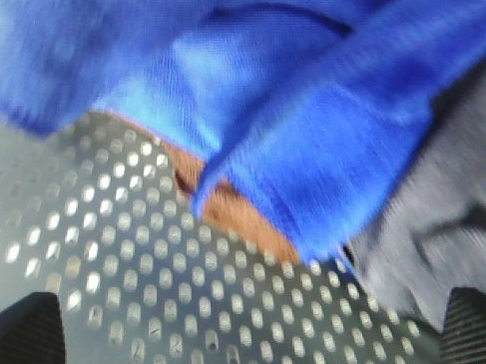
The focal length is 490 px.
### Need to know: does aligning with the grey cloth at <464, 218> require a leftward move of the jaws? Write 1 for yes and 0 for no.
0

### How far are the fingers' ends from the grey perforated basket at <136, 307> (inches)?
~3.3 in

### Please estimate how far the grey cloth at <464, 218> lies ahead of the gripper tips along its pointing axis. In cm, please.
~5.4 cm

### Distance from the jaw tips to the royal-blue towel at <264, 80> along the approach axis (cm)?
~6.6 cm

